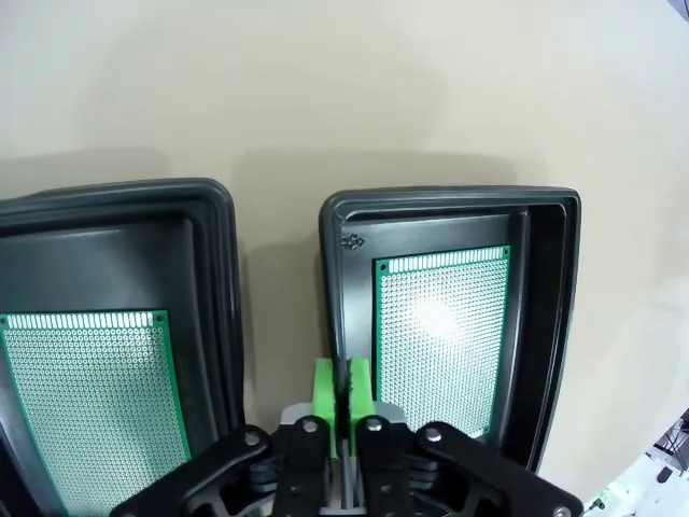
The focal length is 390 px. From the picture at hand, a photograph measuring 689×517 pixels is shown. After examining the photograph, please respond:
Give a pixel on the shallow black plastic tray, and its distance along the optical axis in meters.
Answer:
(353, 242), 0.153 meters

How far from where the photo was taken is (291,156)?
14.9 cm

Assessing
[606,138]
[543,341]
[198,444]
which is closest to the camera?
[198,444]

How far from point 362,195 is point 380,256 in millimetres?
43

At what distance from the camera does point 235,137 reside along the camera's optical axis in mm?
139

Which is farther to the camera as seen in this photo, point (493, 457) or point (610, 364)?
point (610, 364)

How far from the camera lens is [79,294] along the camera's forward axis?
0.127 metres

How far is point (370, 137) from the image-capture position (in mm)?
159

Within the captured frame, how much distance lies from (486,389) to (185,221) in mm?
167

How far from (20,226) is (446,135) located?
0.184 m

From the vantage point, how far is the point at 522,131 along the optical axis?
0.616 feet

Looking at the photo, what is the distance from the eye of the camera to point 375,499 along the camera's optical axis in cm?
7.6

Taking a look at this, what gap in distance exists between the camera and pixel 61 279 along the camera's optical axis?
0.402 ft

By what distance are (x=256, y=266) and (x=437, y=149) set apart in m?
0.097

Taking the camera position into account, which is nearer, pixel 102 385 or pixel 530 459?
pixel 102 385

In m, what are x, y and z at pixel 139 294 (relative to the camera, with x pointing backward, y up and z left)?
(-0.136, -0.012, 0.079)

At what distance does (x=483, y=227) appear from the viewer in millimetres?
169

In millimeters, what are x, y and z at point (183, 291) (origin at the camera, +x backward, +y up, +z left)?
(-142, -11, 63)
